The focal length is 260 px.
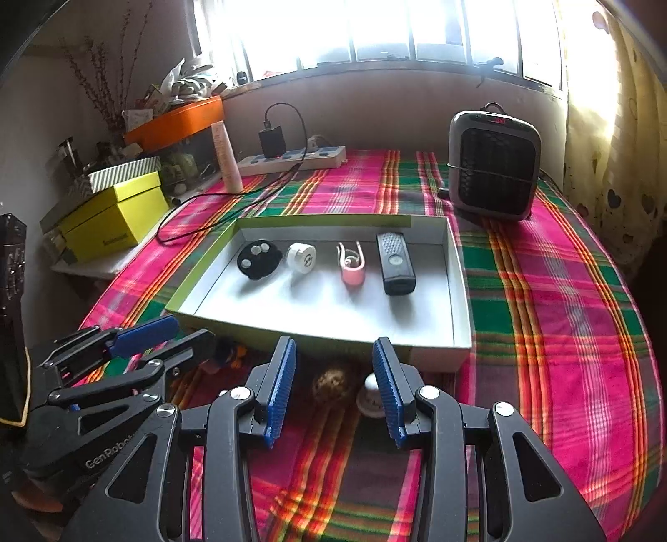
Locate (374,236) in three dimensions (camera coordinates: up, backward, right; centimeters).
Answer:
(4.5, -26.3, 4.4)

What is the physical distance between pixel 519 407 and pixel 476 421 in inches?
4.25

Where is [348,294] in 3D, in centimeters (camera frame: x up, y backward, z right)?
(-1.3, -22.3, 1.5)

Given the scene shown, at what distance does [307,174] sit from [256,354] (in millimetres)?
371

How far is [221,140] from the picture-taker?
0.377m

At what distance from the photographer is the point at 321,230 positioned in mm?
274

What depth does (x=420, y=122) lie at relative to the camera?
0.493 metres

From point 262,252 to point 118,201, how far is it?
343mm

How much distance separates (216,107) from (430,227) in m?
0.612

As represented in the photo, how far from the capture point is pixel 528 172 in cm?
21.0

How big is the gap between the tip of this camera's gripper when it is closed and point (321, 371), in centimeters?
3.0

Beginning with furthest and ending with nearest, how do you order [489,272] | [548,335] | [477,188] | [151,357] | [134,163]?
[134,163] > [477,188] > [489,272] > [548,335] > [151,357]

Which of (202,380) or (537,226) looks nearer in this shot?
(202,380)

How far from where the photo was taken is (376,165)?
0.450 m

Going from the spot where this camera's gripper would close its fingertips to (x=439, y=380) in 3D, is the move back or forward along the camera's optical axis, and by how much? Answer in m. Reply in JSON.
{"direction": "forward", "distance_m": 0.026}

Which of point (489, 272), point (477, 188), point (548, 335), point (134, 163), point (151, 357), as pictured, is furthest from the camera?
point (134, 163)

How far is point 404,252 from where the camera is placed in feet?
0.715

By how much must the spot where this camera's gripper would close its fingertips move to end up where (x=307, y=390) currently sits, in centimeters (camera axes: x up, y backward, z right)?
(-4.0, -3.6, -1.8)

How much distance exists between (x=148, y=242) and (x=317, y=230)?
13.34 inches

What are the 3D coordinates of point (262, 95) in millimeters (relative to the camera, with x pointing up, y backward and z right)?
(482, -527, -182)

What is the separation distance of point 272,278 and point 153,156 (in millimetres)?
545

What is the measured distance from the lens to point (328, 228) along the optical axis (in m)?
0.270

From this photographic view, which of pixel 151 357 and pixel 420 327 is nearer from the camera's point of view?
pixel 151 357

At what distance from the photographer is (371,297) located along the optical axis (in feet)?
0.711

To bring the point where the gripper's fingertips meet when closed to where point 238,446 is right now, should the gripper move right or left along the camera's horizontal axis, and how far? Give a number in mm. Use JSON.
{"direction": "left", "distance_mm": 27}

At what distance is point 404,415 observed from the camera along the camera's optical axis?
2.80 inches
